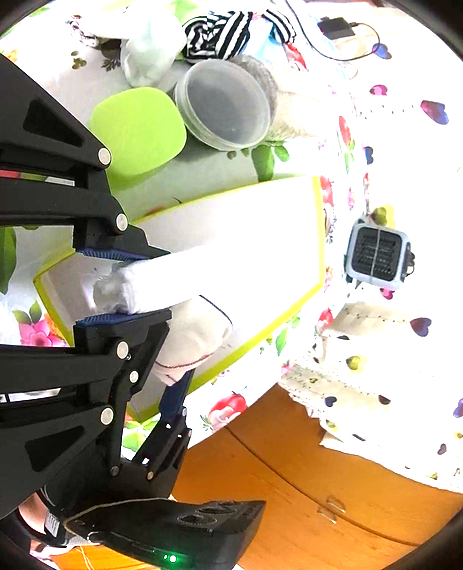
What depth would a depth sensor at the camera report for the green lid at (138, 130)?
0.080 m
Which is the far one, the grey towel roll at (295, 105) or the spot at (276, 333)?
The spot at (276, 333)
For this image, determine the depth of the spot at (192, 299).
0.152 m
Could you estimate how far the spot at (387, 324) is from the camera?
0.443 m
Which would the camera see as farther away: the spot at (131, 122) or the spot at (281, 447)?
The spot at (281, 447)
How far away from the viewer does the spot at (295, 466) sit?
0.614 m
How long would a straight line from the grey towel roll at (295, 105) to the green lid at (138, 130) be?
0.135 m
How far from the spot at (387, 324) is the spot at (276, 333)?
0.382 m
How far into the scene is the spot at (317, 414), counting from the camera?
0.728 m
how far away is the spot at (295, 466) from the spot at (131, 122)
1.023 m
